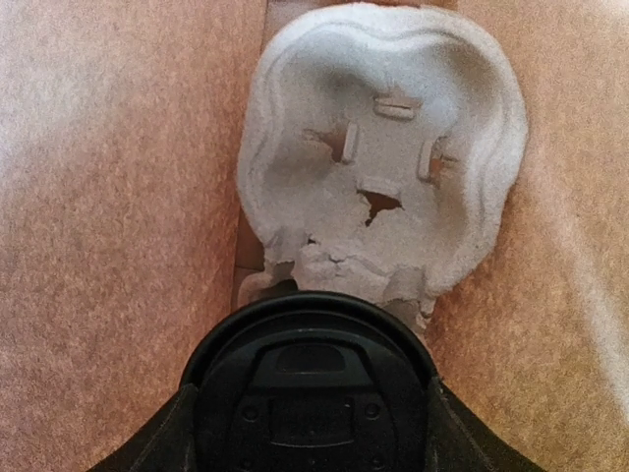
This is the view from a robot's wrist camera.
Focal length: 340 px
Tell me how far into the scene the spot at pixel column 361, row 368 sits, measured from the camera.
a) 8.0cm
b) 3.7cm

a

what depth is the spot at pixel column 417, row 361 at
a) 18.7cm
b) 12.5cm
c) 8.4cm

c

Please estimate how far the spot at pixel column 312, row 441 lies from the spot at pixel column 367, row 308.
a) 3.8cm
b) 6.7cm
c) 11.8cm
d) 2.1cm

a

